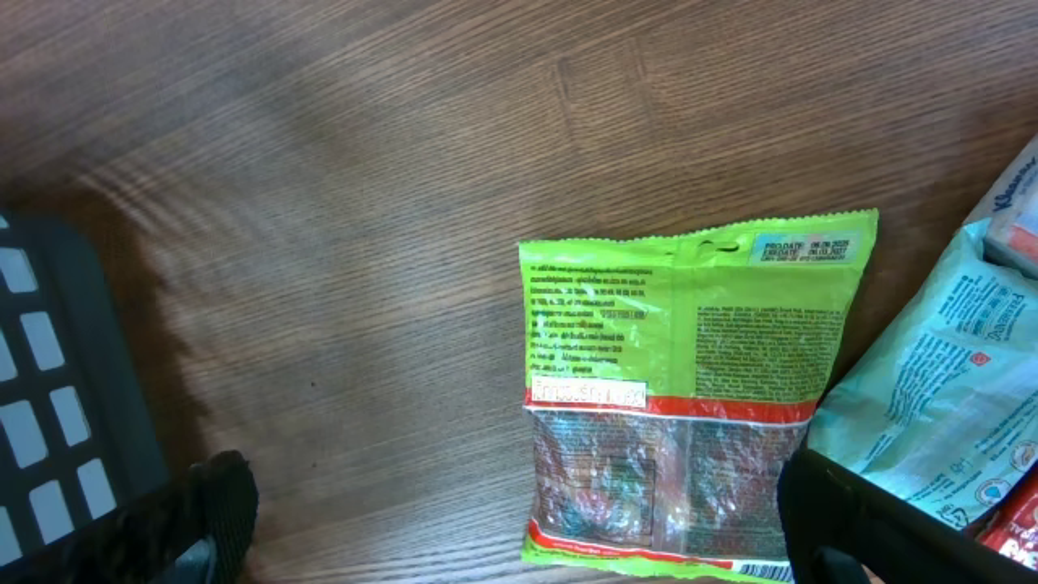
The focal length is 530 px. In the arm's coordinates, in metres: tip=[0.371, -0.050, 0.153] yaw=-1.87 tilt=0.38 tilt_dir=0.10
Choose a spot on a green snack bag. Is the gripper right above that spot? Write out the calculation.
Green snack bag: pixel (686, 323)
Spot straight below the gripper: (566, 341)
Error right in the picture ≈ 0.050 m
Error up in the picture ≈ 0.010 m
Picture right, in the arm's axes = (cos(yaw), sin(yaw)) = (cos(-1.87), sin(-1.87)) = (-0.295, -0.956)
Picture up, in the arm's axes = (-sin(yaw), cos(yaw)) = (0.956, -0.295)
Move = error right × picture right + error up × picture up = 0.050 × (-0.295, -0.956) + 0.010 × (0.956, -0.295) = (-0.005, -0.051) m
New position = tip + move = (0.371, -0.050) + (-0.005, -0.051) = (0.366, -0.101) m
Distance to move = √((-0.005)² + (-0.051)²) = 0.051 m
Lined up (within 0.02 m)? 0.051 ≥ 0.02, so no
